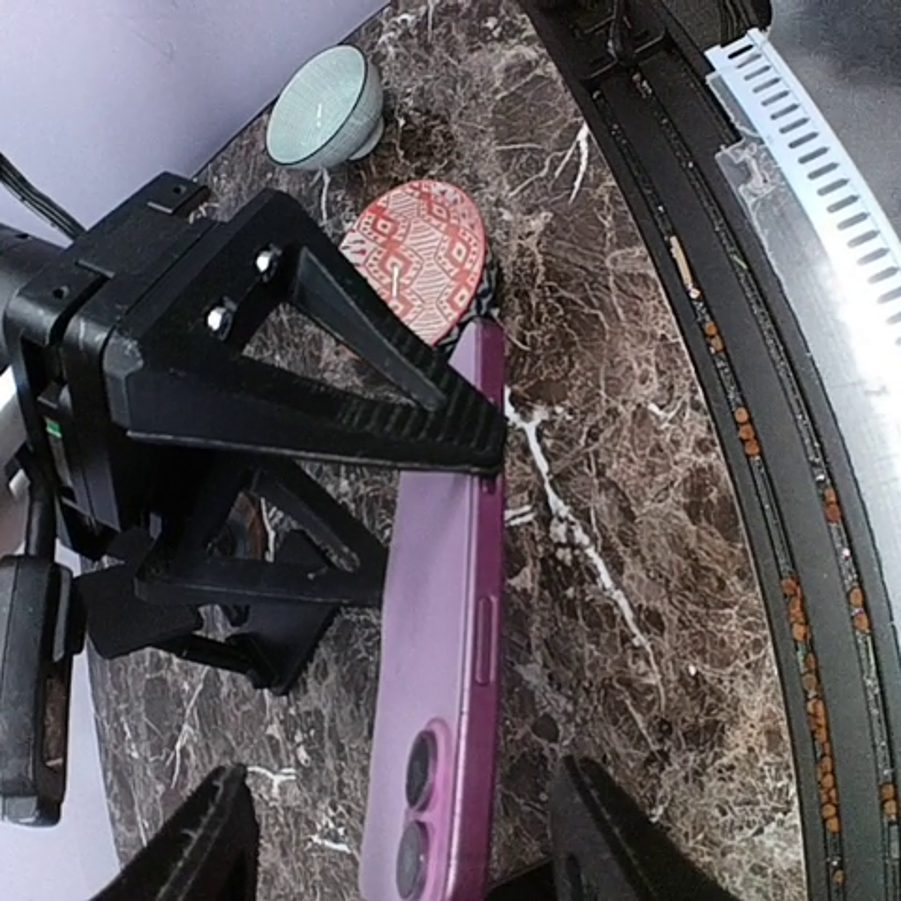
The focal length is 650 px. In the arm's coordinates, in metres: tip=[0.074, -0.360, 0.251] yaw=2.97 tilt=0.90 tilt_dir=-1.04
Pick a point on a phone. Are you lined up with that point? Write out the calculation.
Phone: pixel (428, 824)
Spot straight below the gripper: (448, 778)
Offset right in the image: about -0.003 m
Offset up in the image: about -0.010 m
Image right, in the arm's axes = (cos(yaw), sin(yaw)) = (cos(2.97), sin(2.97)) = (-0.985, 0.171)
Image up, in the arm's axes = (-sin(yaw), cos(yaw)) = (-0.171, -0.985)
Move = offset right * image right + offset up * image up = -0.003 * (-0.985, 0.171) + (-0.010) * (-0.171, -0.985) = (0.005, 0.009) m
New position = tip + move = (0.074, -0.360) + (0.005, 0.009) = (0.079, -0.351) m
Distance to move = sqrt(0.005^2 + 0.009^2) = 0.010 m
Lined up (within 0.02 m)? 0.010 < 0.02, so yes
